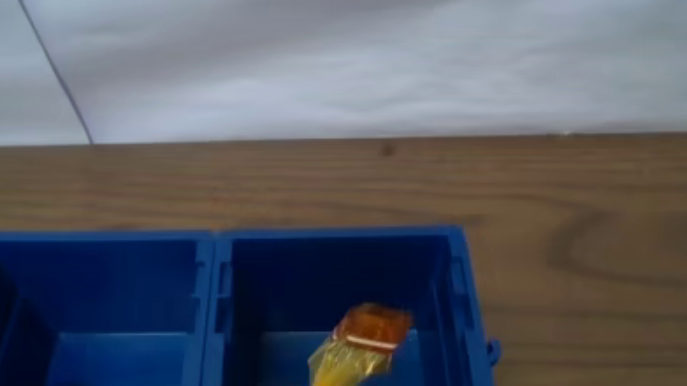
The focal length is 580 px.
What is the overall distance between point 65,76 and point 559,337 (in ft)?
0.995

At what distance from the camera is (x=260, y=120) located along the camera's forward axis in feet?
1.180

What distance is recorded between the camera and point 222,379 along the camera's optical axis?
19.1 centimetres

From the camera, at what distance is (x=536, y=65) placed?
0.337 metres

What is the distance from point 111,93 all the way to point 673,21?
0.314 m

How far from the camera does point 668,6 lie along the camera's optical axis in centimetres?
31.1

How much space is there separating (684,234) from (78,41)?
35.5cm

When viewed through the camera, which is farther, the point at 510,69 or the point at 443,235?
the point at 510,69

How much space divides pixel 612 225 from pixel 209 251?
239 mm

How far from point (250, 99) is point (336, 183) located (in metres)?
0.072

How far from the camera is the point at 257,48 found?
316mm

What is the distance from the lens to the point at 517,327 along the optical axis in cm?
29.5

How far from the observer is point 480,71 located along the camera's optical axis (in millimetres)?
337

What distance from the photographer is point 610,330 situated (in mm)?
296

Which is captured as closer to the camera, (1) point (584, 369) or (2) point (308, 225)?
(1) point (584, 369)

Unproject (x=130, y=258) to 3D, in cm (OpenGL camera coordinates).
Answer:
(-8.7, -2.7, -23.1)

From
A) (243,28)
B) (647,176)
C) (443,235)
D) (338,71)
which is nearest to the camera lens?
(443,235)

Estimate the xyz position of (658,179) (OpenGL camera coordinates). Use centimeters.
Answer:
(19.4, 0.8, -36.4)

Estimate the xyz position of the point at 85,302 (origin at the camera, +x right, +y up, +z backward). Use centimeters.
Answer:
(-11.7, -5.0, -25.4)

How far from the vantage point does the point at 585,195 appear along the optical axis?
35.4cm

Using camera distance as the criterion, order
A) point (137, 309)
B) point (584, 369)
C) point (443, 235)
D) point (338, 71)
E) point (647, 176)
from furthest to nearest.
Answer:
1. point (647, 176)
2. point (338, 71)
3. point (584, 369)
4. point (137, 309)
5. point (443, 235)

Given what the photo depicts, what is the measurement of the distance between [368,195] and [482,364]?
0.165 m
